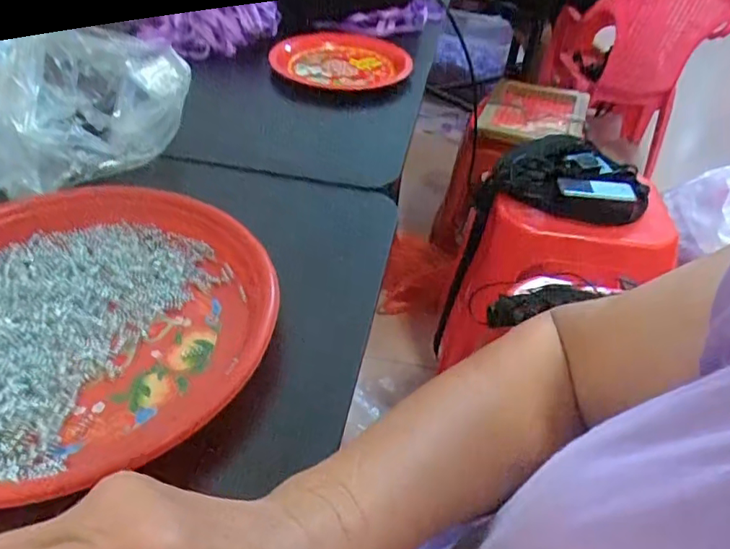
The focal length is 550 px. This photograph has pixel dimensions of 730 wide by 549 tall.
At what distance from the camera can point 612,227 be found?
37.41 inches

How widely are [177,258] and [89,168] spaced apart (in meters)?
0.132

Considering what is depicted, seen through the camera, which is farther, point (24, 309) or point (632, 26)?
point (632, 26)

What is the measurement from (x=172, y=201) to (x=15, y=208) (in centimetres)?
12.5

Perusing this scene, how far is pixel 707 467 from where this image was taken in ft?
0.575

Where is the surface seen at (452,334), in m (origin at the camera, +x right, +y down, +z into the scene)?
(0.175, 0.120, 1.102)

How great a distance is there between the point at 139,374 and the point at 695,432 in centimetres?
27.7

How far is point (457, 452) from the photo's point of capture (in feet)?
0.926

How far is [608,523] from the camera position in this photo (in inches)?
7.43

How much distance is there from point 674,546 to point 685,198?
4.628 ft

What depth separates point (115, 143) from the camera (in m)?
0.475

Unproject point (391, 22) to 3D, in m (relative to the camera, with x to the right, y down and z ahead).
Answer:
(0.033, -0.319, 0.700)

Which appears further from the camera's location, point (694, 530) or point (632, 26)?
point (632, 26)

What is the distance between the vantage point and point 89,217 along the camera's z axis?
408 millimetres

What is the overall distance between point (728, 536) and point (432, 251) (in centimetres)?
111.5

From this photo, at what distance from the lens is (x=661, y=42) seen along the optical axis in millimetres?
1633

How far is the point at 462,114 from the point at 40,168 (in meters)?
1.619

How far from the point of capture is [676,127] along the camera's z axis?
6.736 ft

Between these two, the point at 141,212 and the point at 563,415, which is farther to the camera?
the point at 141,212

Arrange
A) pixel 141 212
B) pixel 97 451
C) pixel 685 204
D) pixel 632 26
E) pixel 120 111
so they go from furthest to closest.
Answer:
pixel 632 26, pixel 685 204, pixel 120 111, pixel 141 212, pixel 97 451

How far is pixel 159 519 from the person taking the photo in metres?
0.162

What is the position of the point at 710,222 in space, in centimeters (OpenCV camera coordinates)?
(83.6, -12.7, 133.5)

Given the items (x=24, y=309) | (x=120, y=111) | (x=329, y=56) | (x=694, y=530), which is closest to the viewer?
(x=694, y=530)
